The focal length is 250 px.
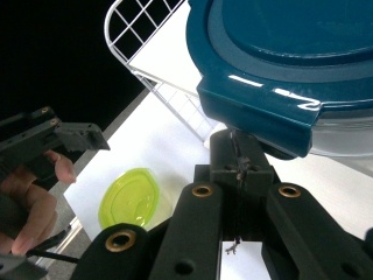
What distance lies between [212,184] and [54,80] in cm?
81.8

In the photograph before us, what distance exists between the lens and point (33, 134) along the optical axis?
0.204 metres

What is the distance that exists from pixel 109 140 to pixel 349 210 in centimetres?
46.8

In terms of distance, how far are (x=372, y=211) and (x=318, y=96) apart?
0.248 meters

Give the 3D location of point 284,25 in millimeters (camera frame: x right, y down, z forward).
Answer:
(45, -52, 111)

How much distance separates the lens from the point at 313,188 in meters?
0.297

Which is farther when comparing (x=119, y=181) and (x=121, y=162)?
(x=121, y=162)

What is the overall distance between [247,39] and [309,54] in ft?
0.128

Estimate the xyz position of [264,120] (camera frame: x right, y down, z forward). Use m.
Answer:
(0.030, -0.007, 0.093)

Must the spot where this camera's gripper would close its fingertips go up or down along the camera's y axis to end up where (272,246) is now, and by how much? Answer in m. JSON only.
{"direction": "down", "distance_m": 0.025}

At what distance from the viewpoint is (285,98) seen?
0.089 m

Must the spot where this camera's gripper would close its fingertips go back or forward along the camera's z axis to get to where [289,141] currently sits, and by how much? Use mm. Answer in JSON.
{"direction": "back", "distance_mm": 21}

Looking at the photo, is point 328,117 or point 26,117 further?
point 26,117

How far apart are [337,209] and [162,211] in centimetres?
24.1

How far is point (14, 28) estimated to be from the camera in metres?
0.652

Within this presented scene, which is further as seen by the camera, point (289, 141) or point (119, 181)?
point (119, 181)

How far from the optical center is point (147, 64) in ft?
0.873

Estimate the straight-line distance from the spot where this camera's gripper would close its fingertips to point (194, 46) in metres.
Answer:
0.080

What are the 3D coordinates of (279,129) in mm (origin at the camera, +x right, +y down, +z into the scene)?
(34, -4, 91)

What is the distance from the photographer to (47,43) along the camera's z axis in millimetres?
717

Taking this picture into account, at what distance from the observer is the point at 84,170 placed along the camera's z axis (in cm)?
56.4

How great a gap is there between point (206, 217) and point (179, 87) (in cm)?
17.2

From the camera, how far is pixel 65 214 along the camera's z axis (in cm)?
144.7

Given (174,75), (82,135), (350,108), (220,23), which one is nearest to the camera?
(350,108)

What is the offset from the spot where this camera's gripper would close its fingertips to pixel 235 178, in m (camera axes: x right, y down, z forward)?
(-0.002, 0.006, -0.032)

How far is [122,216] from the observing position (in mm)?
368

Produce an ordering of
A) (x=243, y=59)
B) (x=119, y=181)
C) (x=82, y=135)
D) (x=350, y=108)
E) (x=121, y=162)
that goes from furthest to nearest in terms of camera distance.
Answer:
(x=121, y=162), (x=119, y=181), (x=82, y=135), (x=243, y=59), (x=350, y=108)
